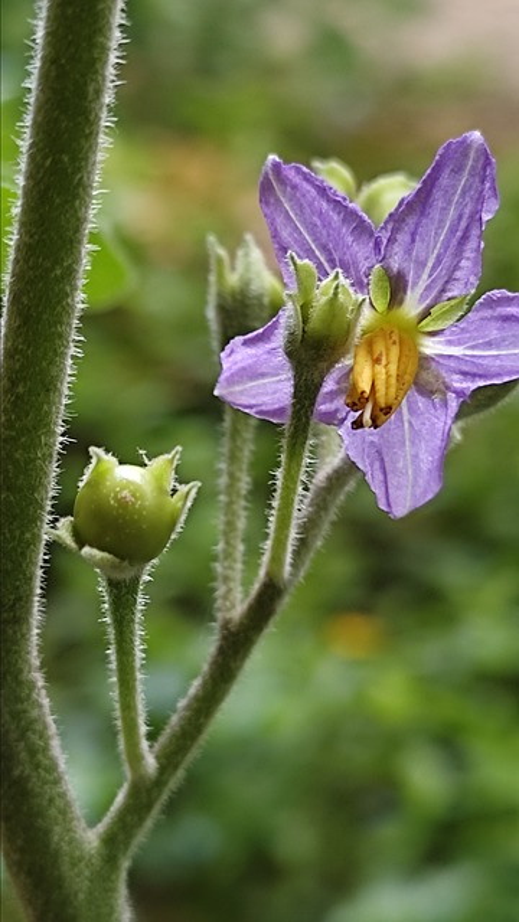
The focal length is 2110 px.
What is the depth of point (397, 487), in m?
0.150
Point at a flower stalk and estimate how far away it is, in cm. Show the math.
Pixel: (291, 476)
Edge pixels: (277, 582), (306, 372)
Span in pixels = sqrt((306 - 277)**2 + (582 - 372)**2) = 212 px
Actual span ~ 1.5 cm
Distance from the camera = focal length * actual span / span in pixels = 2110 * 1.5 / 212 = 14.9 cm
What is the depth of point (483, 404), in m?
0.158
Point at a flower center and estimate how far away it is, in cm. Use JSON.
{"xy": [381, 375], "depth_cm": 14.8}
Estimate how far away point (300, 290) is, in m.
0.142
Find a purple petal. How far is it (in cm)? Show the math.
Pixel: (441, 225)
Edge pixels: (411, 303), (479, 134)
Span in pixels = sqrt((479 - 411)**2 + (303 - 134)**2) = 182 px
Actual span ~ 1.3 cm
Distance from the camera = focal length * actual span / span in pixels = 2110 * 1.3 / 182 = 15.1 cm
